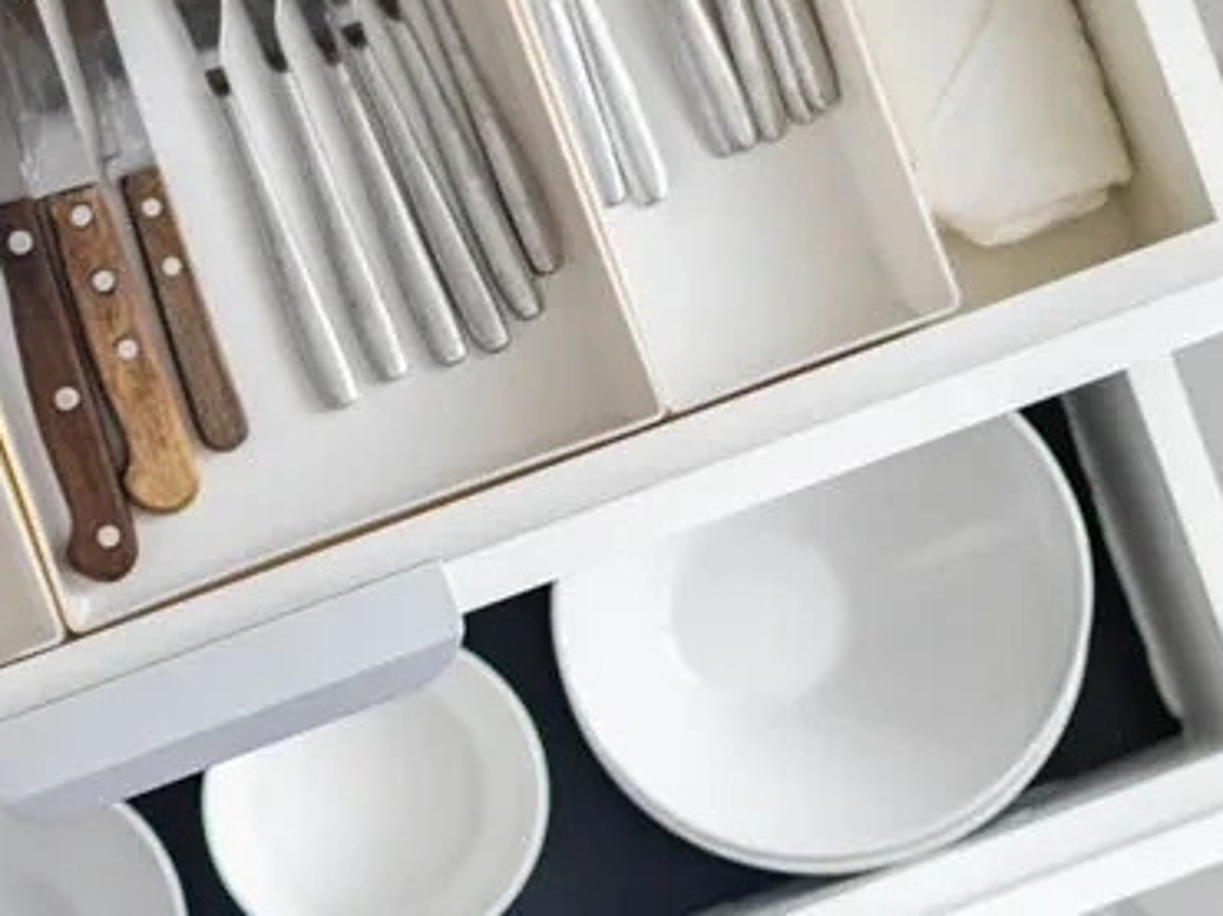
the white bowl at (844, 659) camera depth:
1190 mm
range to the spot at pixel (778, 223):
1095 mm
the knife at (24, 252) z distance from camera:
1078 mm
the spot at pixel (1148, 28) z-depth:
1021 mm
the spot at pixel (421, 295) distance from lens:
1079 mm
camera depth of the spot at pixel (388, 21):
1094 mm
